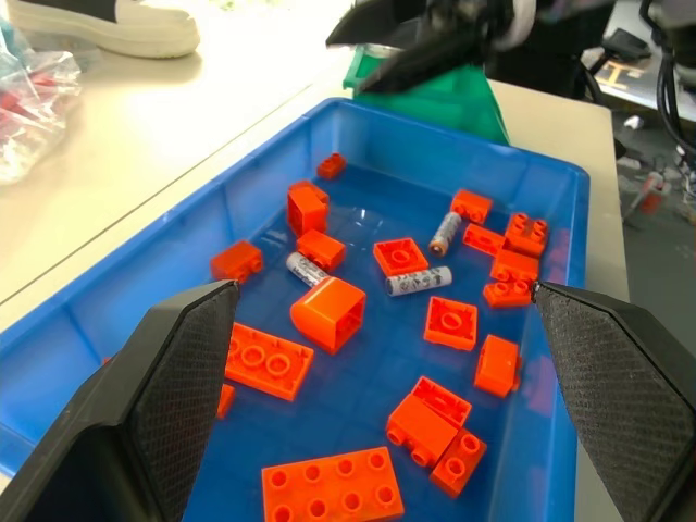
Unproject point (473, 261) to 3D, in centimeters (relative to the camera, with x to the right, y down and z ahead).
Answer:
(9.3, -0.4, 31.4)

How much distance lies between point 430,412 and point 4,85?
40.8 cm

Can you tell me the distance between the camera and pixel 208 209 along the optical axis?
257mm

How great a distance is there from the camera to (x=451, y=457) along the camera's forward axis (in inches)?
7.91

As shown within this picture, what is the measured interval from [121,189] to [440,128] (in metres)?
0.27

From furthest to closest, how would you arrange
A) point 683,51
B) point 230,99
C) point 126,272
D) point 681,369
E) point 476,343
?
1. point 230,99
2. point 683,51
3. point 476,343
4. point 126,272
5. point 681,369

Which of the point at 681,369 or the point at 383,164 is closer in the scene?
the point at 681,369

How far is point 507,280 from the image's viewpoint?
0.976ft

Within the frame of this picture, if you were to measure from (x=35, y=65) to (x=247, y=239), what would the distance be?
280 millimetres

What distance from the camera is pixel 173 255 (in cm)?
23.9

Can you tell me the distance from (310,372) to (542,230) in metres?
0.21

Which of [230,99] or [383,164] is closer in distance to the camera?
[383,164]

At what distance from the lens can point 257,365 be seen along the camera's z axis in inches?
8.78

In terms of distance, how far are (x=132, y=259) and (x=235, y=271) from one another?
0.07 meters

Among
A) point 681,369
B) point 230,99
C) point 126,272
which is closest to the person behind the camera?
point 681,369

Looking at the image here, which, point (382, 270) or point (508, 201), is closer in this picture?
point (382, 270)

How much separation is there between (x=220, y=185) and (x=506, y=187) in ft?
0.76

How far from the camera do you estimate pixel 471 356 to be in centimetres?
25.2

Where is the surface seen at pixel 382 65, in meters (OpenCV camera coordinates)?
(0.024, -0.139, 0.291)

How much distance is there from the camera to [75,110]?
430 millimetres

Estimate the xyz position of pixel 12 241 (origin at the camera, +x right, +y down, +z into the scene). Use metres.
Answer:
(-0.231, -0.018, 0.291)

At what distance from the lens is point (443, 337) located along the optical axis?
0.25 m

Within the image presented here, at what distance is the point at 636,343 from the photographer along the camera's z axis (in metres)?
0.07
